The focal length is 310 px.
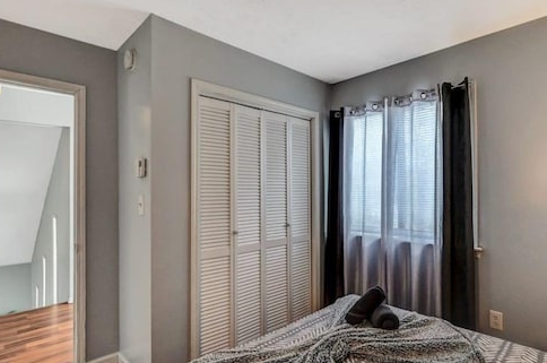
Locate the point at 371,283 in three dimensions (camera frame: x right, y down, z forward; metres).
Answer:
(0.89, 0.92, 2.67)

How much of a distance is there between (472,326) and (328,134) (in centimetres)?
205

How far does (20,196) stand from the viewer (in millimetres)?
4620

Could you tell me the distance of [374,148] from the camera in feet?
8.88

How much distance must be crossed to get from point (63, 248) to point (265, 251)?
10.6ft

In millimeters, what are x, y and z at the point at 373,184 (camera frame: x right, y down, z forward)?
(911, 34, 2707)

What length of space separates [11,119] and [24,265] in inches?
119

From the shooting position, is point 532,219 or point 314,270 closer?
point 532,219

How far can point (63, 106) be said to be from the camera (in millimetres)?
3965

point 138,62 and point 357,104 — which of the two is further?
point 357,104

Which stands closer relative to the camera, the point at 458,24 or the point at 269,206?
the point at 458,24

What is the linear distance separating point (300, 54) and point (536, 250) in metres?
2.20

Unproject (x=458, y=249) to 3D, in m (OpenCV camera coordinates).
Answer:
(1.35, 0.50, 2.12)

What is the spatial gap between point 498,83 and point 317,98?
1.52 meters

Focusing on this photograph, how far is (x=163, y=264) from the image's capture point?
2000 millimetres

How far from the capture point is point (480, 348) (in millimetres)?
1464

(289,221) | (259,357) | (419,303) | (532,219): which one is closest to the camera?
(259,357)

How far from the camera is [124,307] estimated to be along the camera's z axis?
7.77 ft

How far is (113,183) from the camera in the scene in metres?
2.50

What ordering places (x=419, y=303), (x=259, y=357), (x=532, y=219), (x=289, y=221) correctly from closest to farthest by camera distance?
(x=259, y=357) → (x=532, y=219) → (x=419, y=303) → (x=289, y=221)

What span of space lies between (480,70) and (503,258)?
1340 mm

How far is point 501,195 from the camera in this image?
2.01 m

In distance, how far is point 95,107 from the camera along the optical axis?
2.46 meters
